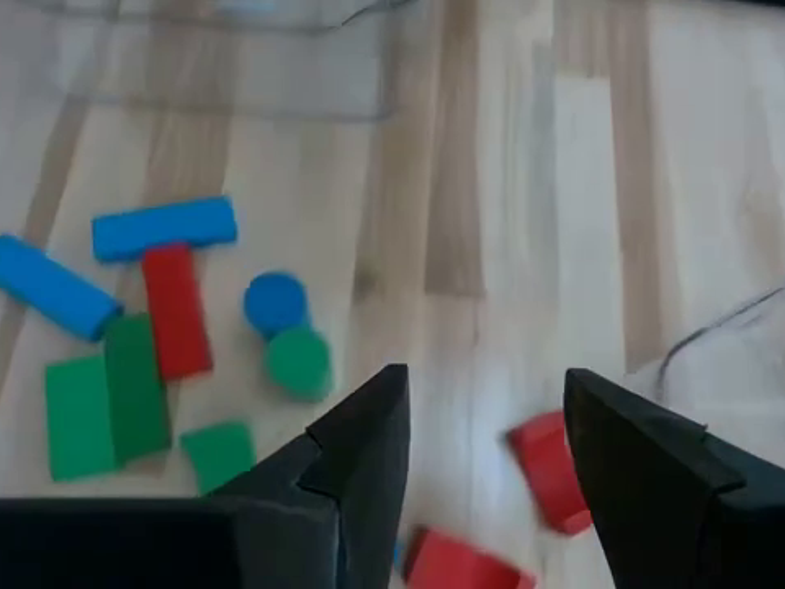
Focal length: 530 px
**If arms enter from the left and right edges of the photo and the nearer arm always does the grasp, should the left arm take the red bar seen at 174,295?**
Yes.

**Is the pixel column number of the red bar lower than that of the image's centre column?**
Yes.

**Is the horizontal gap from the green block seen at 216,444 to the left edge bigger than half the image width?**
No.

**Where would you grab the red arch block seen at 537,439, its right or left side, to pull it in toward the middle of the image?**
Left.

**If a robot mixed up left and right and fetched what it thought was the left one of the red arch block seen at 537,439 and the green block seen at 216,444 in this image, which would it bring, the green block seen at 216,444 or the red arch block seen at 537,439?**
The red arch block.

